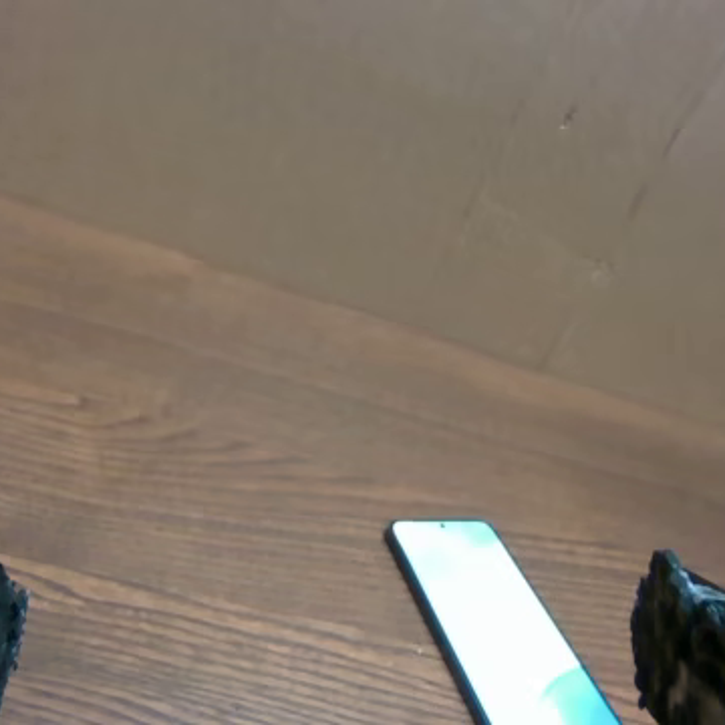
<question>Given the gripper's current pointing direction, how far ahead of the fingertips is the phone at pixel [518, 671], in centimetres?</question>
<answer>14.9 cm.</answer>
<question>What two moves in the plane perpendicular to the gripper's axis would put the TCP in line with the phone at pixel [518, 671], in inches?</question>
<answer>Right 3.6 in, down 8.0 in.</answer>
